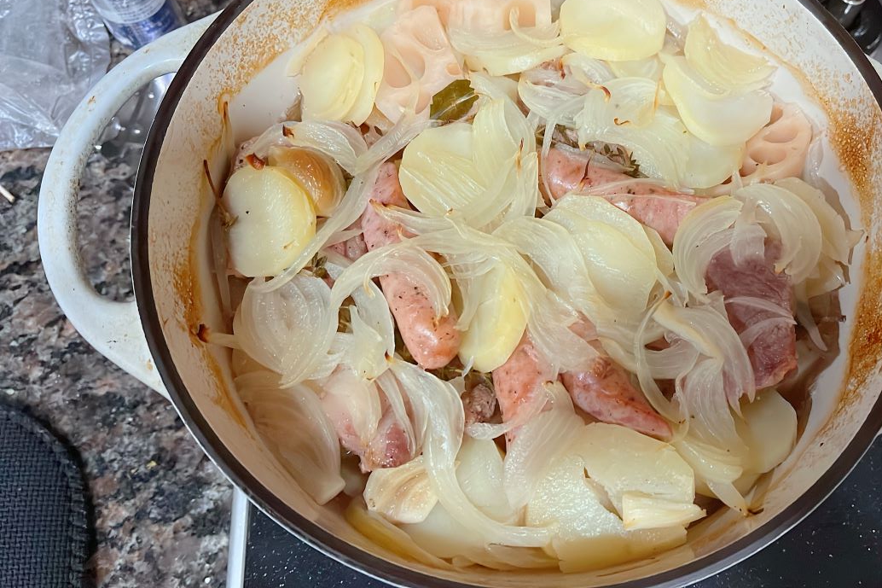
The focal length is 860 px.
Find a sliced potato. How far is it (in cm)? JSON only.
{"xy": [589, 522], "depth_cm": 29.7}
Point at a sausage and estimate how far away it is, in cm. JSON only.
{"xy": [403, 289], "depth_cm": 32.0}
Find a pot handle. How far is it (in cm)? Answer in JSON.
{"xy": [65, 198], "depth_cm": 29.9}
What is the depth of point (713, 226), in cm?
33.4
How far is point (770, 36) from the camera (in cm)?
36.2
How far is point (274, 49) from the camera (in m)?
0.356
